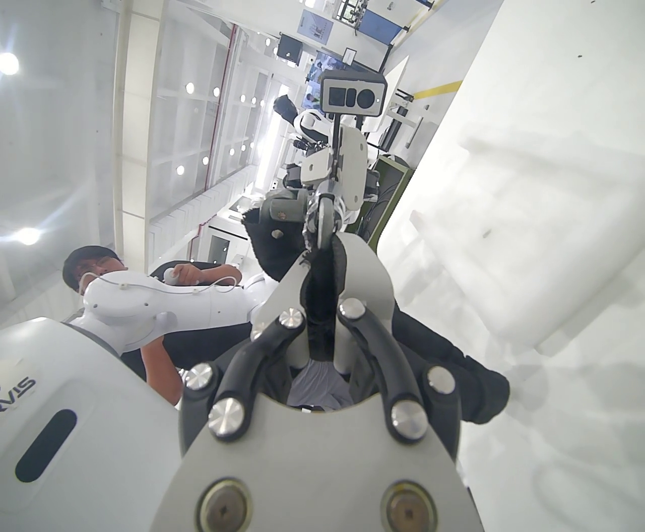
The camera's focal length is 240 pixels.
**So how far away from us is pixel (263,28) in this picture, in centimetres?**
438.9 cm.

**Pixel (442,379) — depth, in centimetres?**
6.8 cm.

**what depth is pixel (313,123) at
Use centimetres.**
204.5 cm.

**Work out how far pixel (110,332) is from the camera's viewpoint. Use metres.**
0.367 m.

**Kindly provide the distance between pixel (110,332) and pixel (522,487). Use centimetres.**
53.8 cm.

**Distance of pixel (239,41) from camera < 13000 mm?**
Yes.

